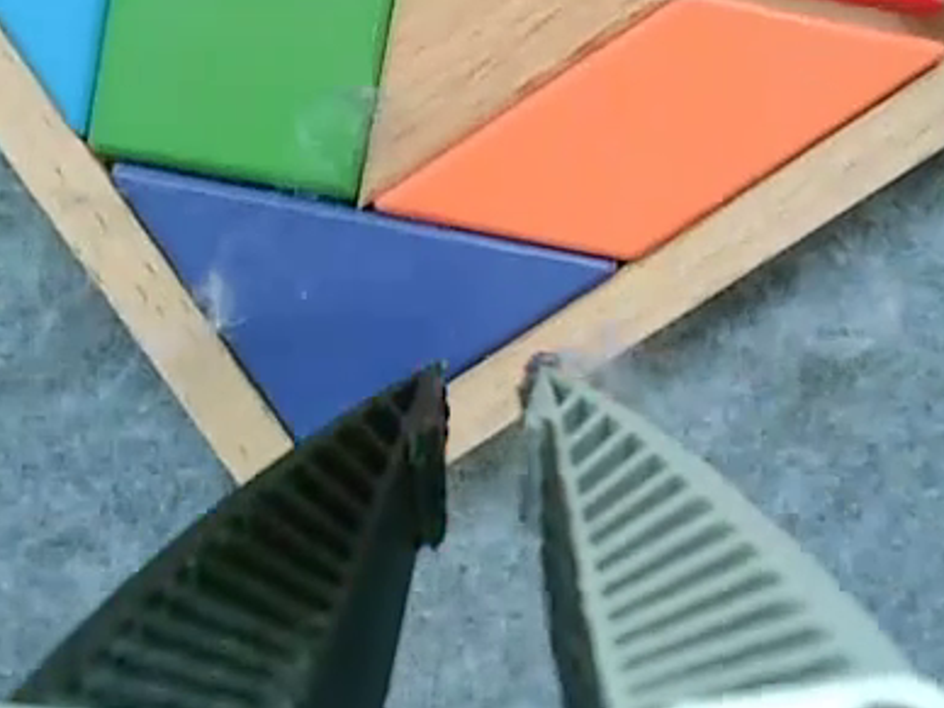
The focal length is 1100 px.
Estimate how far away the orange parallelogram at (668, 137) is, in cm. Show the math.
Real size ≈ 2.5 cm
Edges: (605, 41), (714, 208)
Apparent size = √((714 − 605)² + (208 − 41)²) = 199 px
Distance = focal length × real size ÷ apparent size = 1100 × 2.5 ÷ 199 = 13.8 cm
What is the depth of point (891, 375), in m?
0.152
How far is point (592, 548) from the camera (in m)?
0.095
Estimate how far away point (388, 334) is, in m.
0.145
